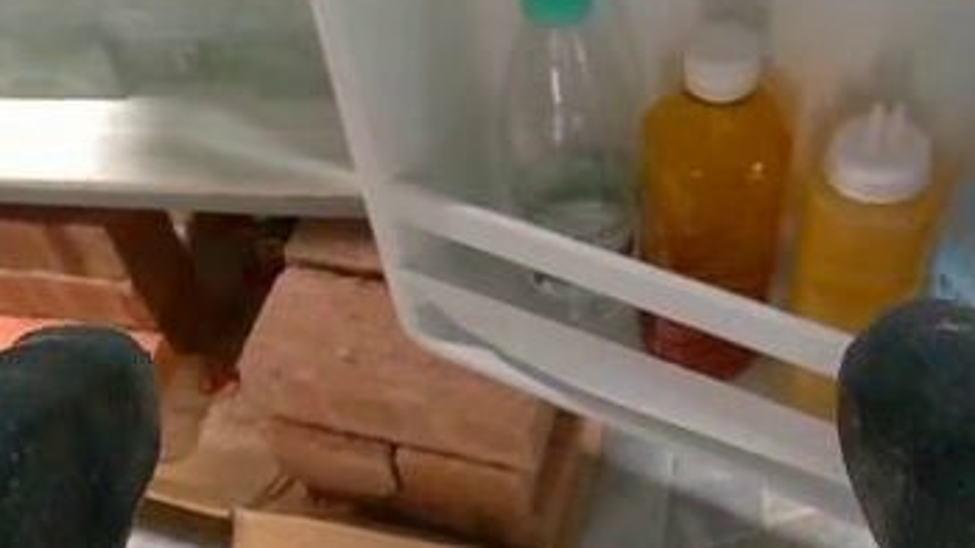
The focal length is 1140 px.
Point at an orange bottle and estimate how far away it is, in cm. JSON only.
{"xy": [873, 205], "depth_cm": 43.4}
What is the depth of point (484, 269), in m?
0.565
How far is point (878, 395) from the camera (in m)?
0.094
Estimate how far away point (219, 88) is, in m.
0.830
